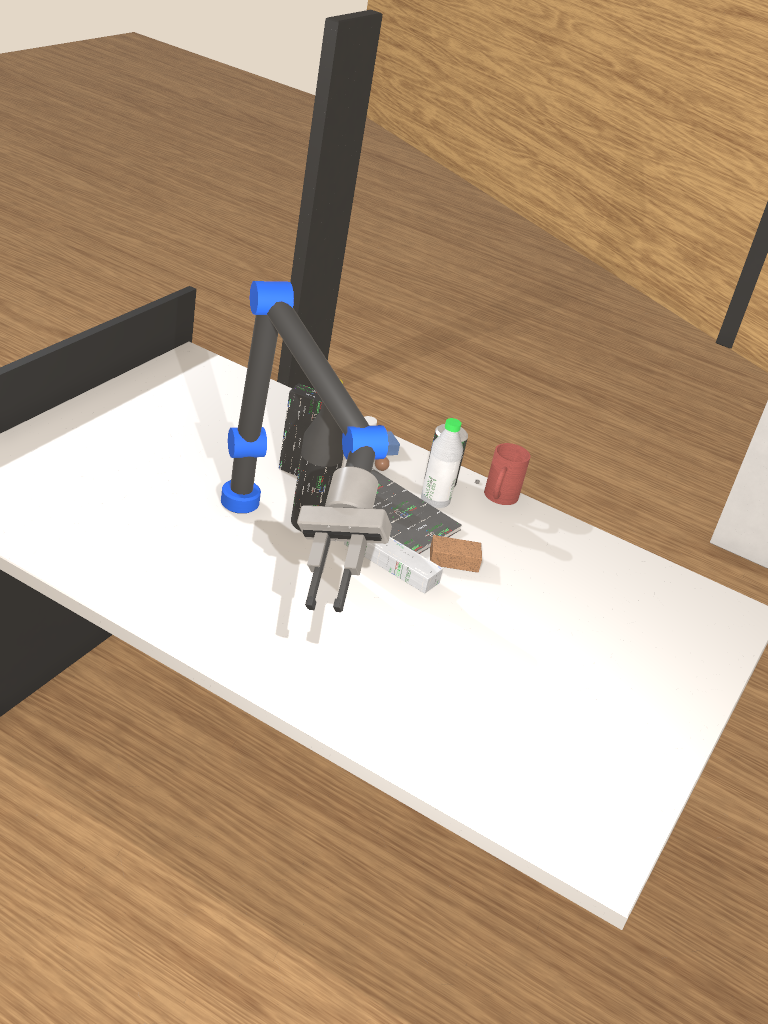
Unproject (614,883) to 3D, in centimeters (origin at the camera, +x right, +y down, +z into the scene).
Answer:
(31.7, 51.1, 160.1)

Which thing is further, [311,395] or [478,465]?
[478,465]

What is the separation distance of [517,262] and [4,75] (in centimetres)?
314.9

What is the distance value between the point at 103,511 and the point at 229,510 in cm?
22.7

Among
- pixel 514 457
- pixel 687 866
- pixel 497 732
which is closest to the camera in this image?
pixel 497 732

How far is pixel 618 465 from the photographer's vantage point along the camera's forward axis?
406.3 centimetres

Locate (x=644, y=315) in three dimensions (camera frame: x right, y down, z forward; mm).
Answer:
(1163, -877, 5196)

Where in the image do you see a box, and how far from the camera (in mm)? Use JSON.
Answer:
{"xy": [404, 564], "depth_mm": 2059}

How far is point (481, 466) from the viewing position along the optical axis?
3.902 metres

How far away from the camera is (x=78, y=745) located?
8.598 ft

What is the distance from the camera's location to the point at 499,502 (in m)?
2.332

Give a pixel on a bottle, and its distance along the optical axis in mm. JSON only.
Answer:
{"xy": [443, 466], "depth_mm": 2232}

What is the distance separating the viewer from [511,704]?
1861mm

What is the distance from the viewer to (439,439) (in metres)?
2.223

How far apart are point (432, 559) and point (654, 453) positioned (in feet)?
7.406

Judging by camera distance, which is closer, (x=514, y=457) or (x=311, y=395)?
(x=311, y=395)

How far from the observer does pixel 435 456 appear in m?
2.231

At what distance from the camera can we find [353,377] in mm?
4260

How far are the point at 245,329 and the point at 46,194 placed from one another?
1416mm
